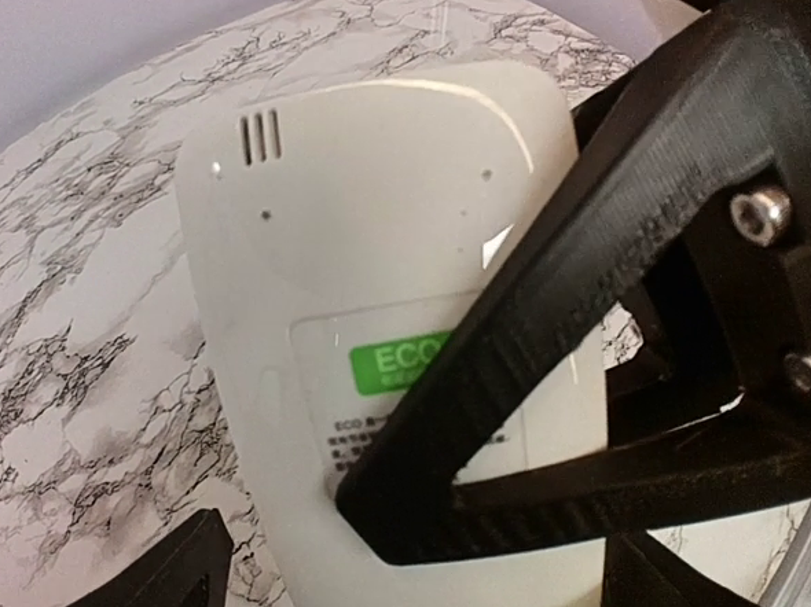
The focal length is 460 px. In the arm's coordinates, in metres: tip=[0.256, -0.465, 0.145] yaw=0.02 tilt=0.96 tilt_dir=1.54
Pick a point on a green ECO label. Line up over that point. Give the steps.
Green ECO label: pixel (384, 367)
Where the gripper would land: (405, 538)
Gap right in the image ≈ -0.005 m
Gap up in the image ≈ 0.020 m
Image right, in the arm's axes = (cos(yaw), sin(yaw)) = (cos(0.02), sin(0.02)) = (1.000, 0.020)
Image up, in the arm's axes = (-sin(yaw), cos(yaw)) = (-0.020, 1.000)
Move = gap right × image right + gap up × image up = -0.005 × (1.000, 0.020) + 0.020 × (-0.020, 1.000) = (-0.005, 0.020) m
Target = tip + move = (0.256, -0.465) + (-0.005, 0.020) = (0.251, -0.445) m
Distance to move = √((-0.005)² + 0.020²) = 0.021 m
Already lined up (within 0.02 m)? 0.021 ≥ 0.02, so no
